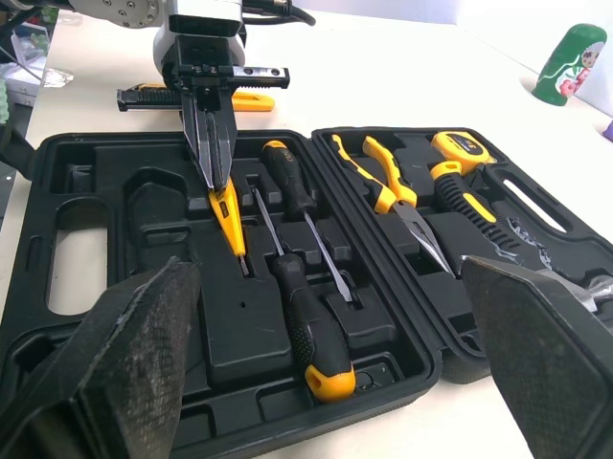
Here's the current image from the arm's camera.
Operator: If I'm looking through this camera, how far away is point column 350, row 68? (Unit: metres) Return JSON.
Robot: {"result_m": 0.562}
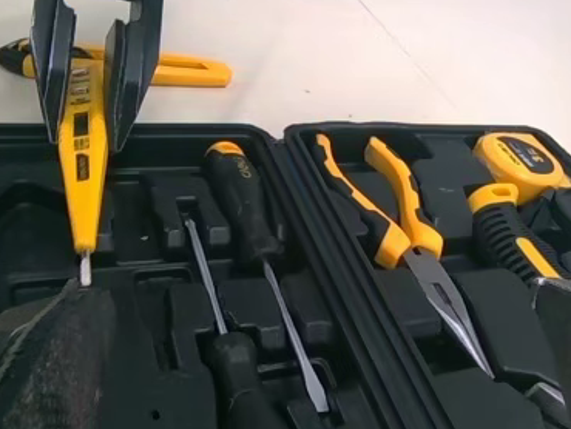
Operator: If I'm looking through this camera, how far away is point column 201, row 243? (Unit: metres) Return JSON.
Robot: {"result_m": 0.279}
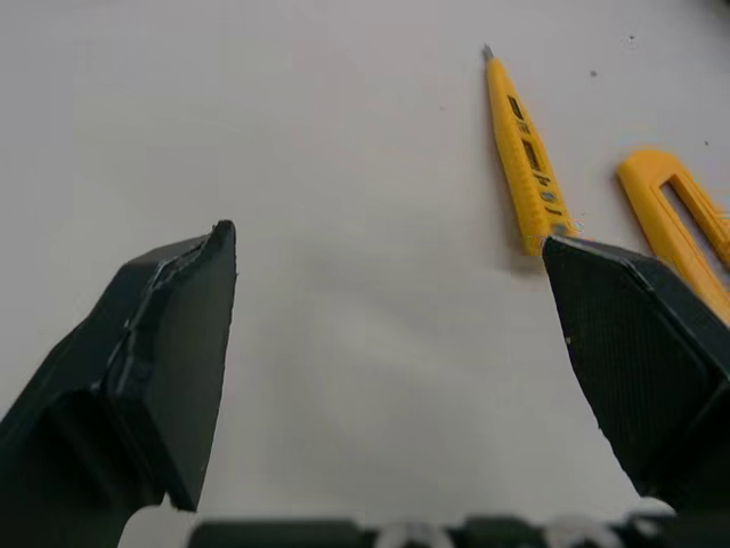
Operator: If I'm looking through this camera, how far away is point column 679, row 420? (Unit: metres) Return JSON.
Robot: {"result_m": 0.060}
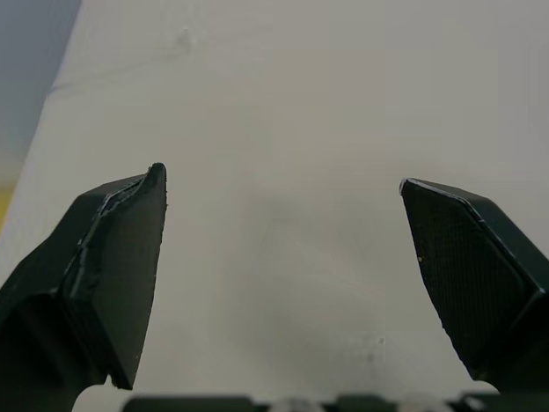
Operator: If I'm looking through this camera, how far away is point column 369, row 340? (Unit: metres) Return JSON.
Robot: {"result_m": 0.118}
